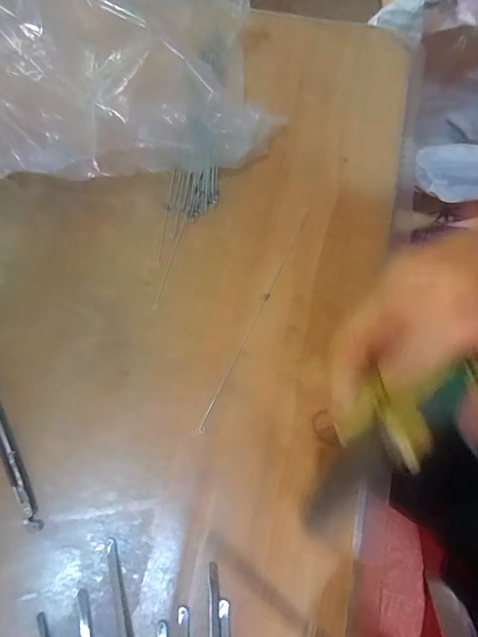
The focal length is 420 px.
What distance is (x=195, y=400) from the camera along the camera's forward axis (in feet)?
0.854

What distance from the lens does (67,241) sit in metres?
0.284

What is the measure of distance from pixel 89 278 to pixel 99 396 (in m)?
0.079

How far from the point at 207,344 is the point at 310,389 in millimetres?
69

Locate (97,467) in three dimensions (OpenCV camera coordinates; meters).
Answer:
(-0.083, 0.086, 0.242)

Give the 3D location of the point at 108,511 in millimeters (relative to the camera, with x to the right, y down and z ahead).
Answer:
(-75, 109, 236)

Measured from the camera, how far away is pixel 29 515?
0.747 ft

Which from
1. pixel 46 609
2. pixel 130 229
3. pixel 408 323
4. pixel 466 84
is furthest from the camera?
pixel 466 84

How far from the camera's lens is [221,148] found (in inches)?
11.40

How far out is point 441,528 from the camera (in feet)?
1.075

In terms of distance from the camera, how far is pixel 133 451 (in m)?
0.247

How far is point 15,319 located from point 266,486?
0.617 ft

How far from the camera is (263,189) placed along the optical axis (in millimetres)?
310

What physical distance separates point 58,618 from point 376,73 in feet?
1.428

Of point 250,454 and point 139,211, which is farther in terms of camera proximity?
point 139,211

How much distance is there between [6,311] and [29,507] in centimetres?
12.2

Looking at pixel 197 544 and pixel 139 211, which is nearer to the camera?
pixel 197 544

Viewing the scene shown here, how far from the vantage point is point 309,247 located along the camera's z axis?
0.294 meters

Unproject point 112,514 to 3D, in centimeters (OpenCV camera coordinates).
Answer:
(-7.2, 11.0, 23.5)

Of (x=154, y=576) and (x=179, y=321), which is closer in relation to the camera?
(x=154, y=576)

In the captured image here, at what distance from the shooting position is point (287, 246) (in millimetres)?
293

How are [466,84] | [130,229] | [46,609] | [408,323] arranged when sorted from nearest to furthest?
[408,323] → [46,609] → [130,229] → [466,84]

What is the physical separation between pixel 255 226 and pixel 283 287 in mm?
50
